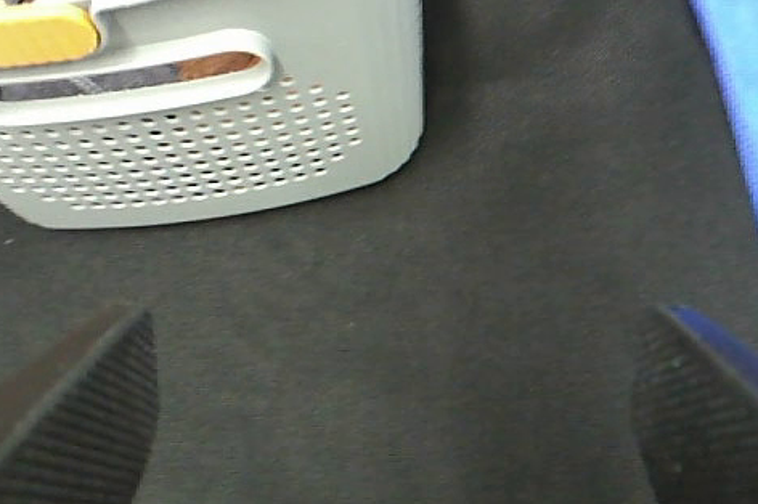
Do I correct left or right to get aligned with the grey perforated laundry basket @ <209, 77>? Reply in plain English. Going by the photo, left.
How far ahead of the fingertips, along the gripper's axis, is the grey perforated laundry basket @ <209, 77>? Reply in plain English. It's 0.203 metres.
